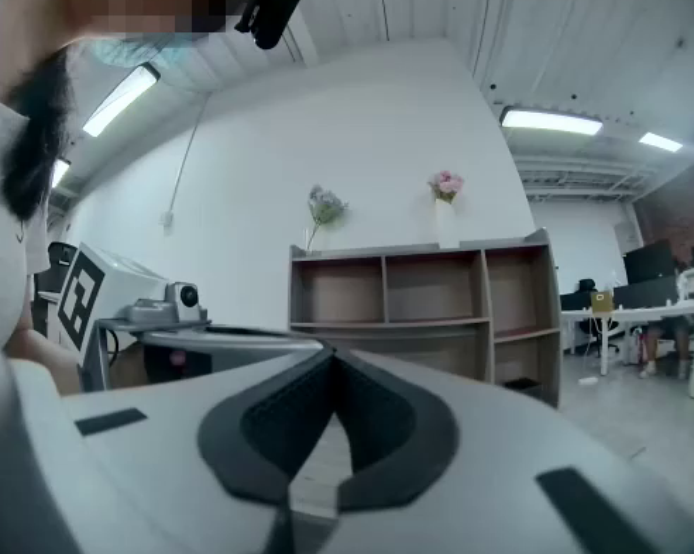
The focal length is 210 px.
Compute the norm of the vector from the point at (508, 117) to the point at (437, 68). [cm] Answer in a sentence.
The vector from the point at (508, 117) to the point at (437, 68) has a length of 80.9 cm.

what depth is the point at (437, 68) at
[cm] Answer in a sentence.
Measured from the camera, the point at (437, 68) is 84.8 cm away.

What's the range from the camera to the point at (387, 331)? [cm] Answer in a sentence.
From the lens, the point at (387, 331) is about 72.3 cm away.

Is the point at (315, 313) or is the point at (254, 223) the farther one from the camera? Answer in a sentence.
Of the pair the point at (315, 313) and the point at (254, 223), the one farther out is the point at (254, 223).

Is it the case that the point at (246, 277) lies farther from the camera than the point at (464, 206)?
Yes.

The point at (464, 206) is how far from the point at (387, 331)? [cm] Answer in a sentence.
Going straight from the point at (387, 331) to the point at (464, 206) covers 56.4 cm.

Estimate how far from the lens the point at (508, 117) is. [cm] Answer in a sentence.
In camera coordinates, the point at (508, 117) has a depth of 116.2 cm.

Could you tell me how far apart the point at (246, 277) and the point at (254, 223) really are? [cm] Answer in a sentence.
A string stretched from the point at (246, 277) to the point at (254, 223) would measure 25.1 cm.

